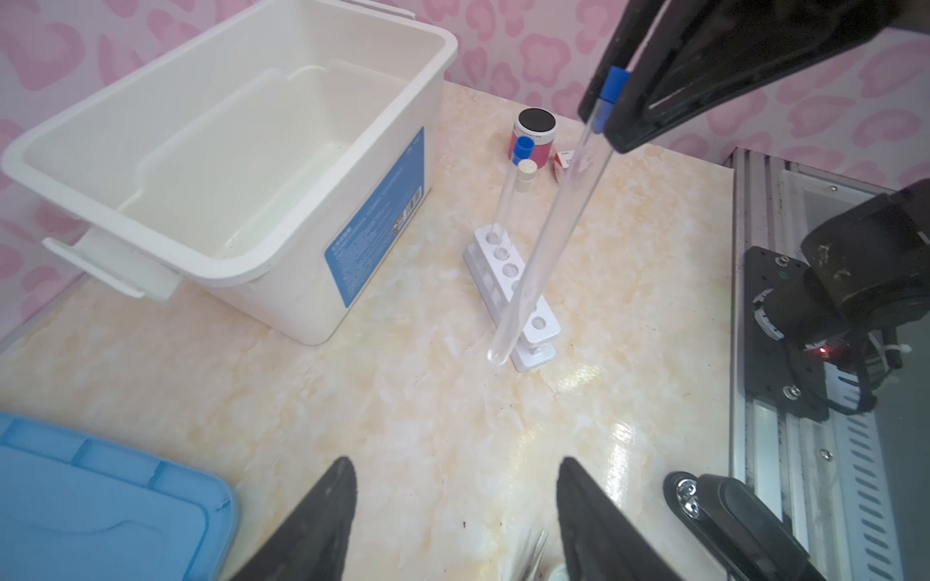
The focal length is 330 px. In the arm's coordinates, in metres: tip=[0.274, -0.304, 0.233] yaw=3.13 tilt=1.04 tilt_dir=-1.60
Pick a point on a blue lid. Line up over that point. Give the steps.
Blue lid: at (104, 511)
Spot straight below the gripper: (444, 501)
Offset right in the image ~ -0.282 m
Offset up in the image ~ -0.003 m
Image right, in the arm's axes = (cos(yaw), sin(yaw)) = (cos(3.13), sin(3.13)) = (-1.000, 0.012)
Image up, in the arm's axes = (-sin(yaw), cos(yaw)) = (-0.012, -1.000)
Move = offset right * image right + offset up * image up = -0.282 * (-1.000, 0.012) + (-0.003) * (-0.012, -1.000) = (0.282, 0.000) m
New position = tip + move = (0.274, -0.304) + (0.282, 0.000) = (0.556, -0.304) m
Distance to move = sqrt(0.282**2 + 0.000**2) = 0.282 m
Lined up before moving (within 0.02 m)? 0.282 >= 0.02, so no
